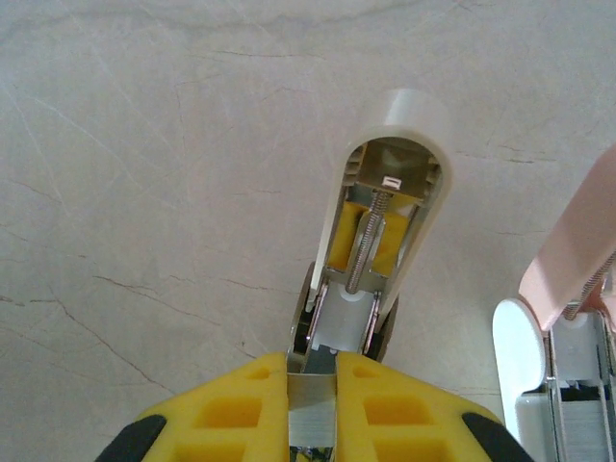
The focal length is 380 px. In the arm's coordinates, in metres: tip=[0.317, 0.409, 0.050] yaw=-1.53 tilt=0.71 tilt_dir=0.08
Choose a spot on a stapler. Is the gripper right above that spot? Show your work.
Stapler: at (390, 183)
Spot straight below the gripper: (309, 374)
Offset right in the picture ≈ 0.018 m
Offset up in the picture ≈ 0.040 m
Picture right, in the arm's axes = (cos(yaw), sin(yaw)) = (cos(-1.53), sin(-1.53)) = (0.041, -0.999)
Picture up, in the arm's axes = (-sin(yaw), cos(yaw)) = (0.999, 0.041)
Move = offset right × picture right + offset up × picture up = 0.018 × (0.041, -0.999) + 0.040 × (0.999, 0.041) = (0.041, -0.016) m
Goal = tip + move = (0.317, 0.409) + (0.041, -0.016) = (0.358, 0.393) m
Distance to move = √(0.041² + (-0.016)²) = 0.044 m
Lined up (within 0.02 m)? 0.044 ≥ 0.02, so no
